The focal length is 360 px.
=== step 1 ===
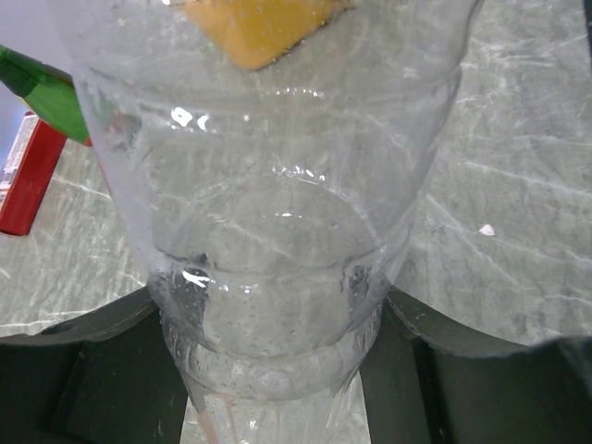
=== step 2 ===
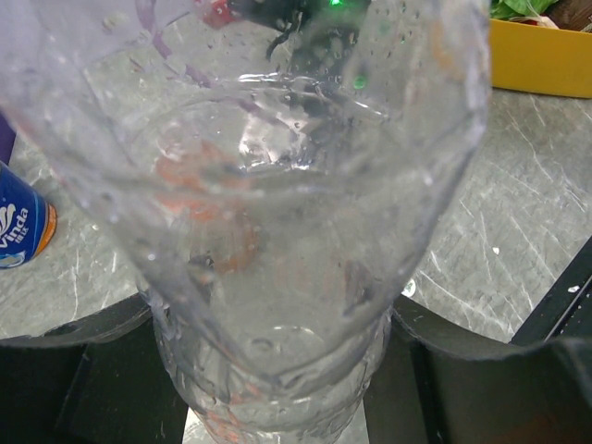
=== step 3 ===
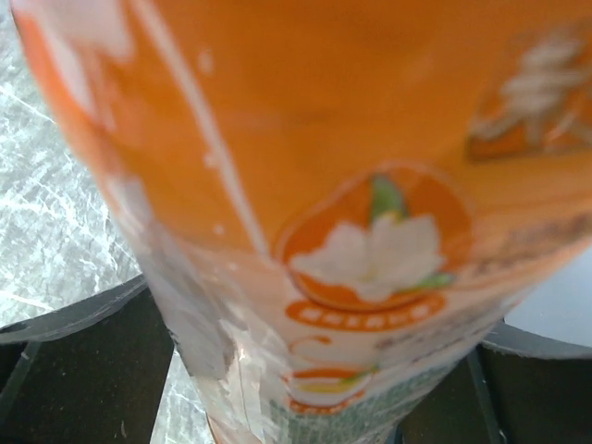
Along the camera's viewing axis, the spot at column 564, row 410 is 5.9 cm out.
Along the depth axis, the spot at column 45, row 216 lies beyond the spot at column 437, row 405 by 27.6 cm.
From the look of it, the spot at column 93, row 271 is 36.0 cm from the camera.
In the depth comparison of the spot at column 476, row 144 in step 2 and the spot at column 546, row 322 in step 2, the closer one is the spot at column 546, row 322 in step 2.
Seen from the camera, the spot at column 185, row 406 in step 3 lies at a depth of 31.5 cm.
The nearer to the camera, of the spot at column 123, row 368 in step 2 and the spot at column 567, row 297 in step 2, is the spot at column 123, row 368 in step 2.
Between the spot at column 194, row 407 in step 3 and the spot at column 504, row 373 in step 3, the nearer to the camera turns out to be the spot at column 504, row 373 in step 3.
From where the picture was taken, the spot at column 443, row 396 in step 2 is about 6.3 cm away.
